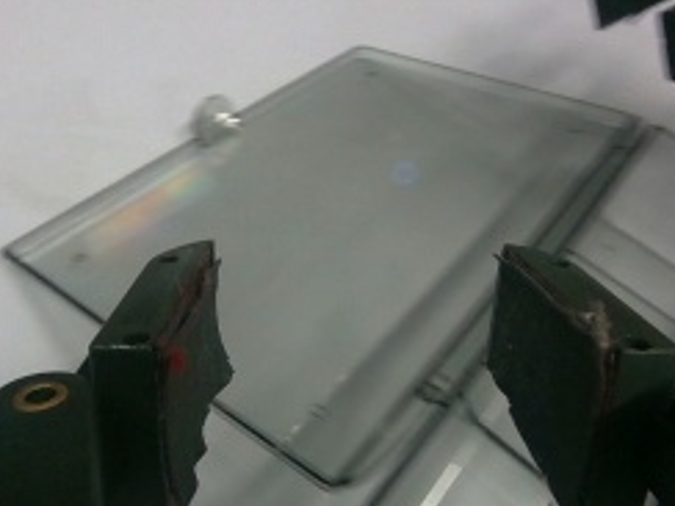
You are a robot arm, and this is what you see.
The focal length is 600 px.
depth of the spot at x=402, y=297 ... 20.2 cm
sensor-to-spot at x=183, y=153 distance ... 22.1 cm
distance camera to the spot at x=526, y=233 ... 23.7 cm
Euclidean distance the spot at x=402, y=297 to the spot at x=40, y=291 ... 11.3 cm
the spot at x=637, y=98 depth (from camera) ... 32.6 cm
